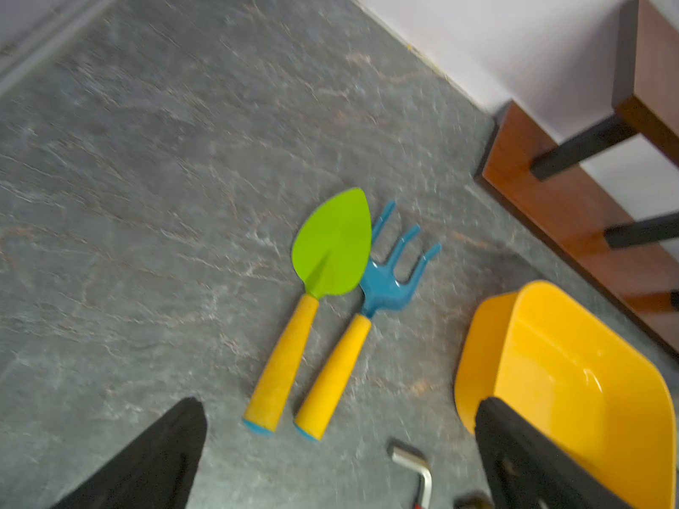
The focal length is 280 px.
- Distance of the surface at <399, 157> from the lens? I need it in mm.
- I'd estimate 339 mm.
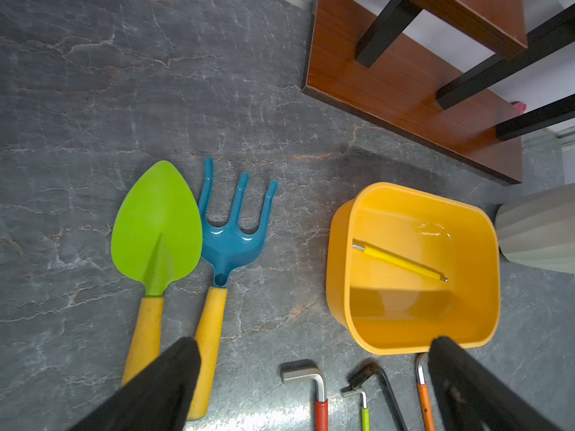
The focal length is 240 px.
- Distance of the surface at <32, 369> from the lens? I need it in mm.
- I'd estimate 203 mm.
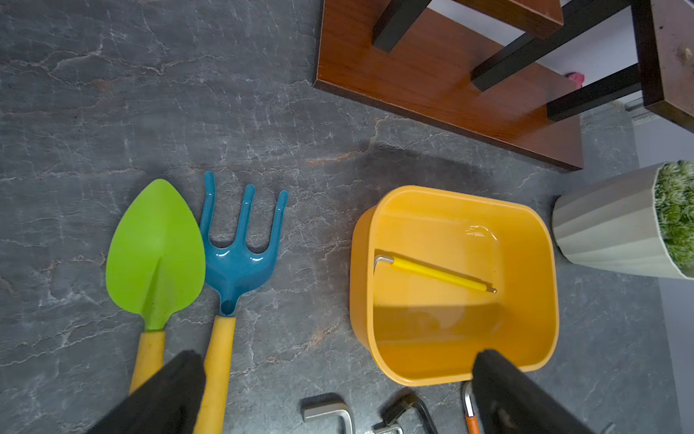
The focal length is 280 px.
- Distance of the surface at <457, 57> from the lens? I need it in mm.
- I'd estimate 387 mm.
